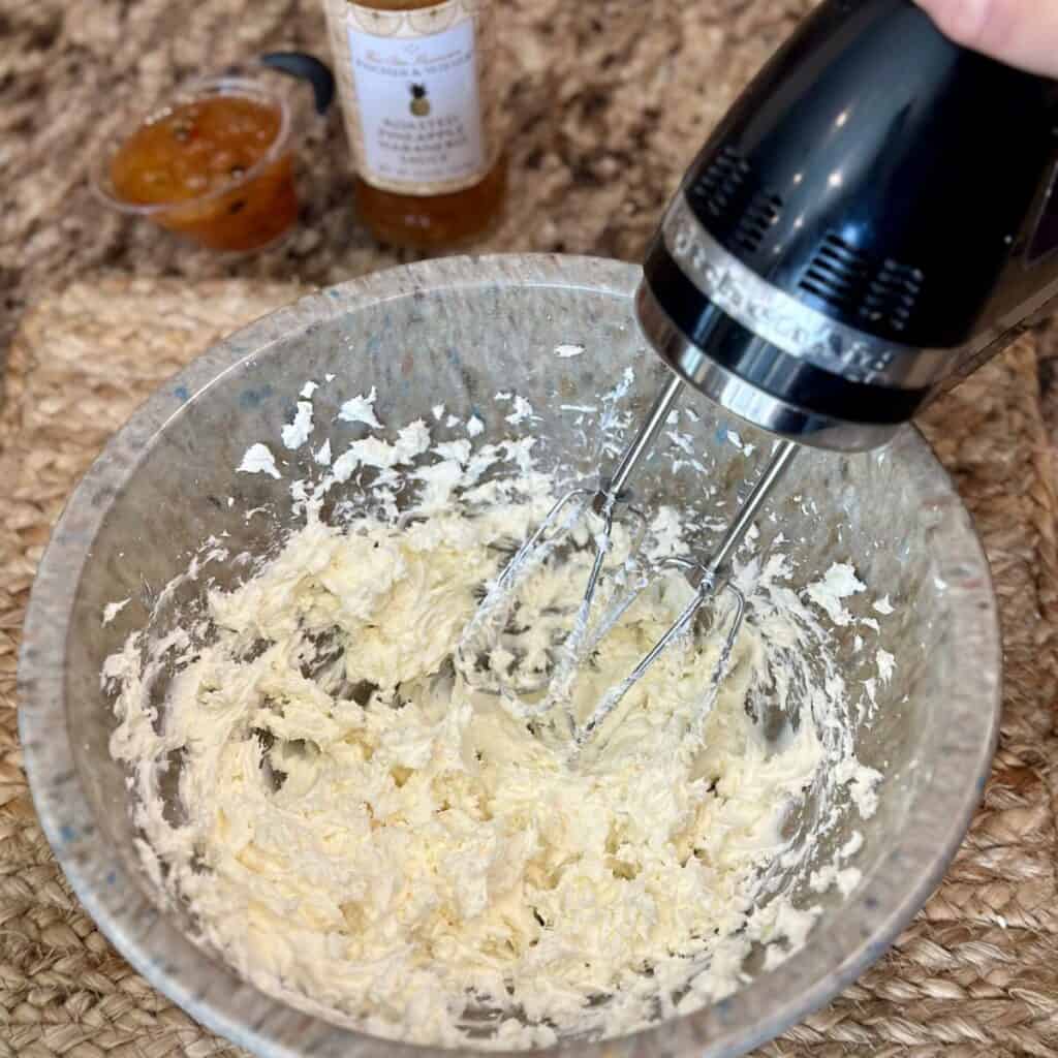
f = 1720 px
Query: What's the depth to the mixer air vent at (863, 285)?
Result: ~41.0 centimetres.
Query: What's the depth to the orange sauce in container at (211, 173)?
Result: ~67.0 centimetres.
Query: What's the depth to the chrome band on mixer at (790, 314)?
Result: ~41.4 centimetres.
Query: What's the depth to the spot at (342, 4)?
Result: ~57.7 centimetres.
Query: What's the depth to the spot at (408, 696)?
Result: ~58.2 centimetres.
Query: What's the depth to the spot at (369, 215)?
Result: ~68.0 centimetres.
